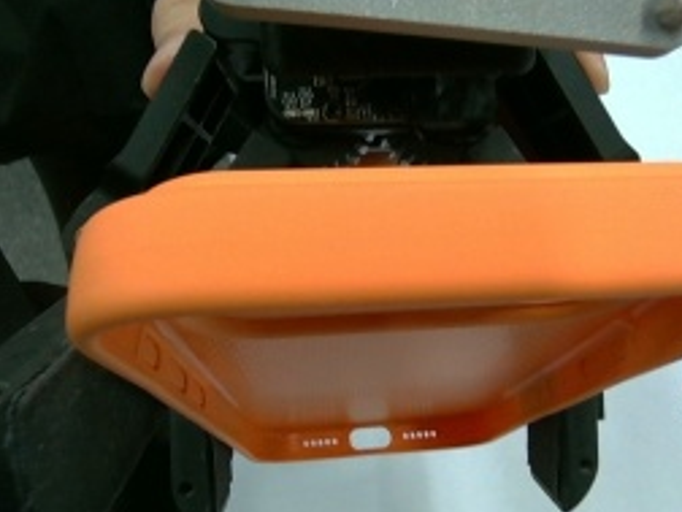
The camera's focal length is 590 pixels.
Which one is deeper in the image, point 228,41 or the case at 442,253?
(a) the case at 442,253
(b) point 228,41
b
Range to point 179,440?
(a) 85 mm
(b) 58 mm
(c) 40 mm
(d) 125 mm
d
Estimate depth: point 583,220.
(a) 15 mm
(b) 8 mm
(c) 52 mm
(d) 28 mm
c
